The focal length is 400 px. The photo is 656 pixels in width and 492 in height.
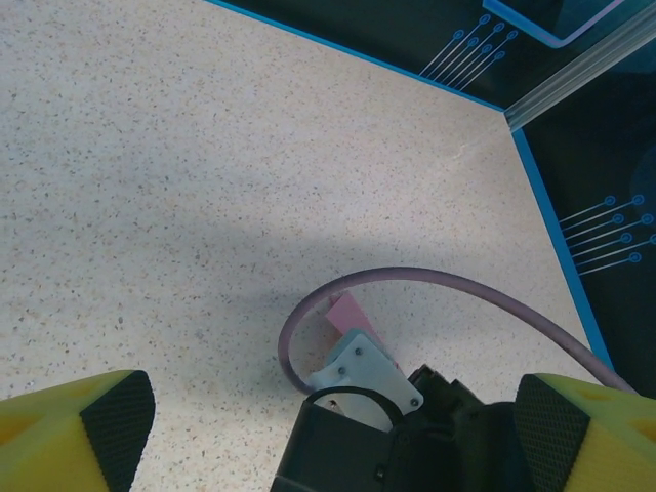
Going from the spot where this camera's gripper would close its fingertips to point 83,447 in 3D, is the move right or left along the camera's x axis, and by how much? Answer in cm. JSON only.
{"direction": "left", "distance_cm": 4.4}

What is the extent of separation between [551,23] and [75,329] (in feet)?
2.656

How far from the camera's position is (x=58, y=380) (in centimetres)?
28.4

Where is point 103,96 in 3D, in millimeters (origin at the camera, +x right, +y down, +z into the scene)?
(-218, -144, 382)

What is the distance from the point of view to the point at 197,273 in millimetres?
366

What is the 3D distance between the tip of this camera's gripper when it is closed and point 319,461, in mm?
120

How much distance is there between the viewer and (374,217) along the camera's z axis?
51.4cm

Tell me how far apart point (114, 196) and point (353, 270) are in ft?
0.839

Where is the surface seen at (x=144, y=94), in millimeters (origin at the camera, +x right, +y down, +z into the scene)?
(-189, -155, 406)

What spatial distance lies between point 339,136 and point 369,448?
0.421 m

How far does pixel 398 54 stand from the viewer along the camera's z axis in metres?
0.682

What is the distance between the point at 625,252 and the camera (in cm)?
69.7

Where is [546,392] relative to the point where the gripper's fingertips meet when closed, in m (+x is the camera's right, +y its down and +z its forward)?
(0.043, -0.004, -0.013)

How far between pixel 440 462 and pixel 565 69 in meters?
0.837

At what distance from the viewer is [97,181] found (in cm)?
35.0

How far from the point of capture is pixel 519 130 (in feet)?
2.854

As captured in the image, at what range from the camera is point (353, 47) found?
2.139 ft

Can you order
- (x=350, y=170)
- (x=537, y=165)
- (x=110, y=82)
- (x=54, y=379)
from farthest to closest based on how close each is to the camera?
(x=537, y=165)
(x=350, y=170)
(x=110, y=82)
(x=54, y=379)

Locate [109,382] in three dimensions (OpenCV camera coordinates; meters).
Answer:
(-0.045, 0.028, 0.081)

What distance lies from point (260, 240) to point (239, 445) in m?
0.191

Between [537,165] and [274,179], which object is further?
[537,165]

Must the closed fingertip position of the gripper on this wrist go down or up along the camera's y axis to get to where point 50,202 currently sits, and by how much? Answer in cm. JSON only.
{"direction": "up", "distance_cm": 7.0}

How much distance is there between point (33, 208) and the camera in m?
0.316

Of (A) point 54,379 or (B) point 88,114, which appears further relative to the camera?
(B) point 88,114

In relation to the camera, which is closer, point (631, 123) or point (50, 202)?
point (50, 202)

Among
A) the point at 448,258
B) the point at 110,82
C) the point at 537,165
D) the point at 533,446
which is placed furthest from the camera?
the point at 537,165

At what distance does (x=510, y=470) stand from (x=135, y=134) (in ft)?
1.306
